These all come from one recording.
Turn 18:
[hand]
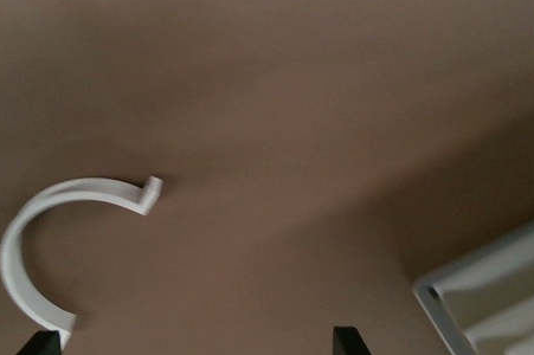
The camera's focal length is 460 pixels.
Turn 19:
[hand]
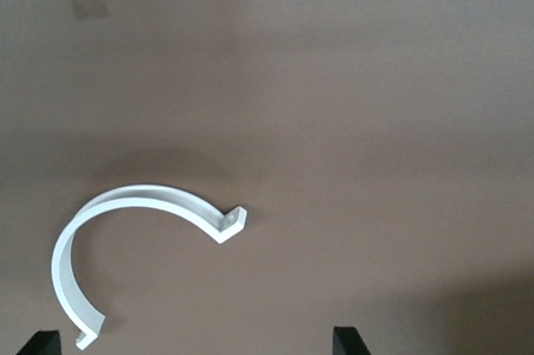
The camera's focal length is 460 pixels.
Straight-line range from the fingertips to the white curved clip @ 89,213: 214 millimeters.
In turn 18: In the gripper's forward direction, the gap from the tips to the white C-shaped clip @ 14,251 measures 237 millimeters.
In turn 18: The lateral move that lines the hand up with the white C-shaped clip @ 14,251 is 179 millimeters left.
